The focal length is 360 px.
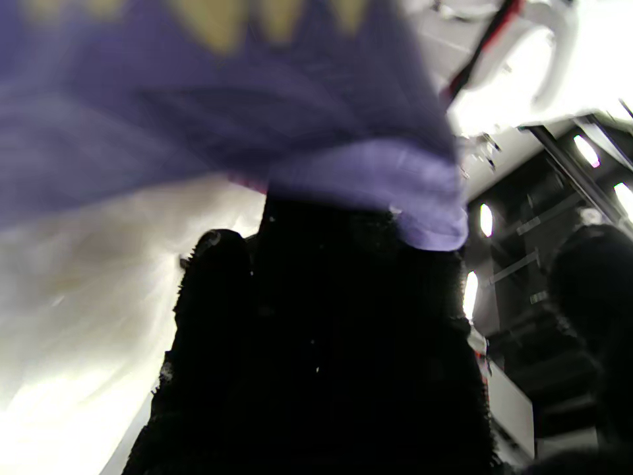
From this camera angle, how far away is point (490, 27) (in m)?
0.221

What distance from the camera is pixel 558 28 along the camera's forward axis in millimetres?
227

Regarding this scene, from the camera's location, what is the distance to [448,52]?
24.7 cm

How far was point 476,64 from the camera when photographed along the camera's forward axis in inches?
8.87

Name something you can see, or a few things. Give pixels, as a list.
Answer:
- pillowcase (366, 192)

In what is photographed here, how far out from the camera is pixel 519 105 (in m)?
0.271

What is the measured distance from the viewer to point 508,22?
0.221m
